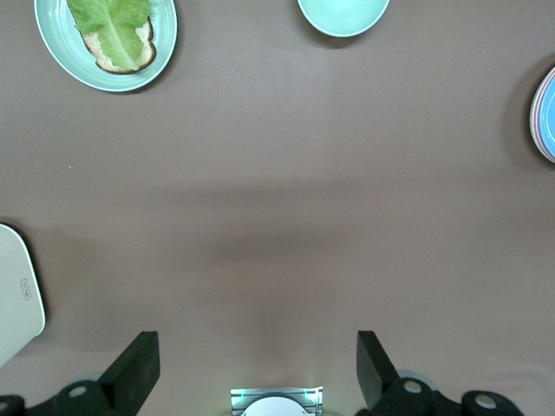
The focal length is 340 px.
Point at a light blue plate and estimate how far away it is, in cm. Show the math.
Pixel: (338, 17)
Opposite edges: (306, 18), (379, 18)
Apparent size = 379 - 306 = 73 px
Real size ≈ 10.4 cm
Distance from the camera = focal length * real size / apparent size = 340 * 10.4 / 73 = 48.4 cm
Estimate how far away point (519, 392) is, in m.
0.724
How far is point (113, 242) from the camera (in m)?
0.601
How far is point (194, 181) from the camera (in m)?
0.576
